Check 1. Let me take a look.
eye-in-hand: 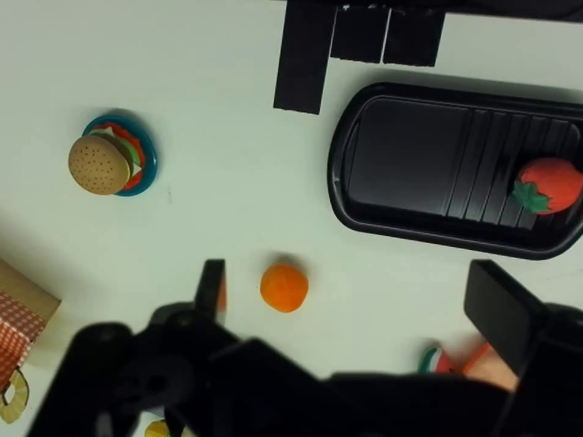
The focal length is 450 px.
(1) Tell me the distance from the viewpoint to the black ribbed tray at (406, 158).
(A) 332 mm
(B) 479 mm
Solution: B
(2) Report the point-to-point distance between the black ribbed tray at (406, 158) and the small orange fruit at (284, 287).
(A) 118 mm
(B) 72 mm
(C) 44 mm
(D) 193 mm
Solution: D
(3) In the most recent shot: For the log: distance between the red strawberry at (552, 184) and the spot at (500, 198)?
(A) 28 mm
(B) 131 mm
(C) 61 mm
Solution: C
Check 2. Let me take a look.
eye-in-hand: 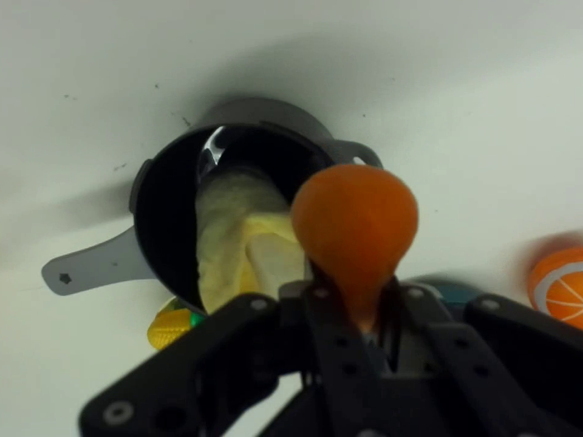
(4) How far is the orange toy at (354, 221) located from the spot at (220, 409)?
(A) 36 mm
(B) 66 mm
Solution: B
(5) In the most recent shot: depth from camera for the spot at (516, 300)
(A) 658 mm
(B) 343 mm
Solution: B
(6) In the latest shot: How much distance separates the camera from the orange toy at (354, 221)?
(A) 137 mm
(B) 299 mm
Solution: A
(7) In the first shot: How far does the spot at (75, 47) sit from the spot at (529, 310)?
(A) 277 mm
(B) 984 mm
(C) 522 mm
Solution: C
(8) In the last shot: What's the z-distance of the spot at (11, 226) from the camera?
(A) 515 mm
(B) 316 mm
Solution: B
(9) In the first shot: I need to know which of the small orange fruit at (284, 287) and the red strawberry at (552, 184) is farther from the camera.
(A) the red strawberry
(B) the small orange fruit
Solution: B
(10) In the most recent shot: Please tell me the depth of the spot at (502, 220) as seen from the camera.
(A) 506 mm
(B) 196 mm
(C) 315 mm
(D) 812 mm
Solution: C
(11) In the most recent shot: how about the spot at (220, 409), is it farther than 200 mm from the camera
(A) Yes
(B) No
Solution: B
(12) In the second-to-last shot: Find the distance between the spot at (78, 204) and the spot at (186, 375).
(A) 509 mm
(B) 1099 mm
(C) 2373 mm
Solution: A
